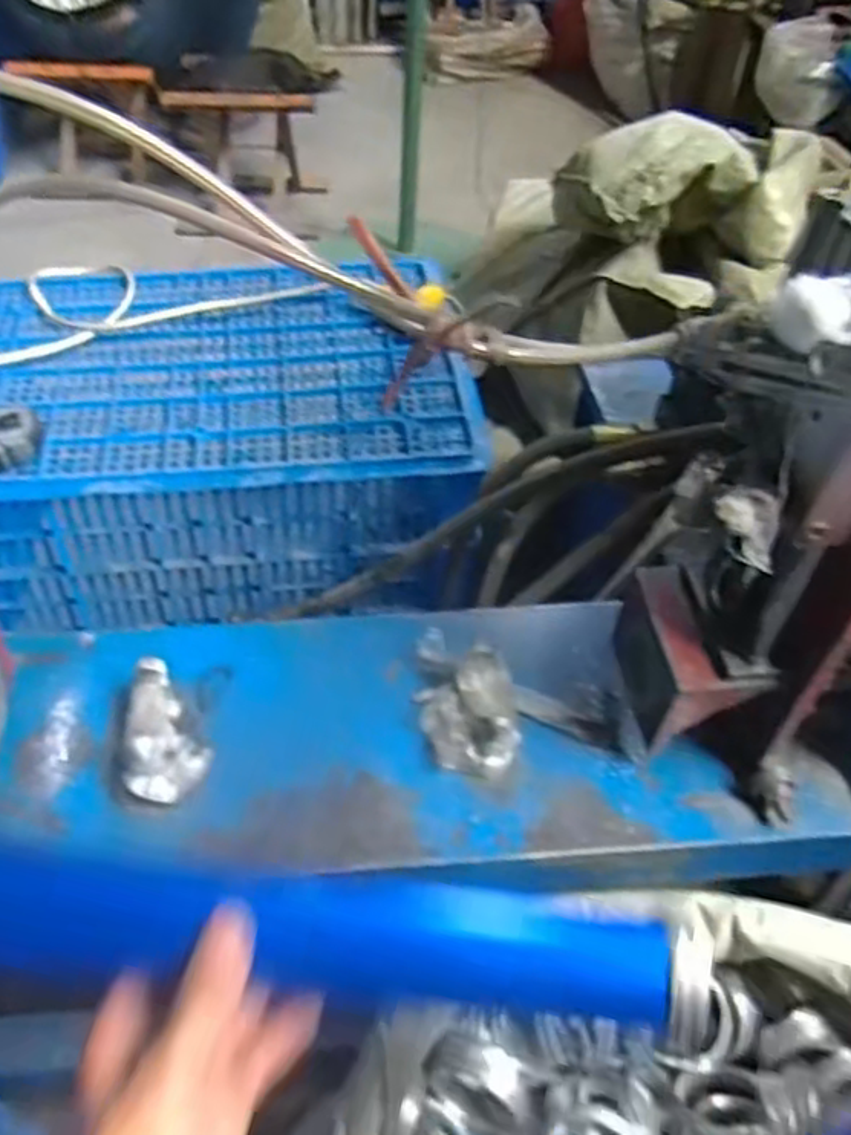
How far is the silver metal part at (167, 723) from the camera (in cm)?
57.9
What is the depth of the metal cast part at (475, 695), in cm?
60.4
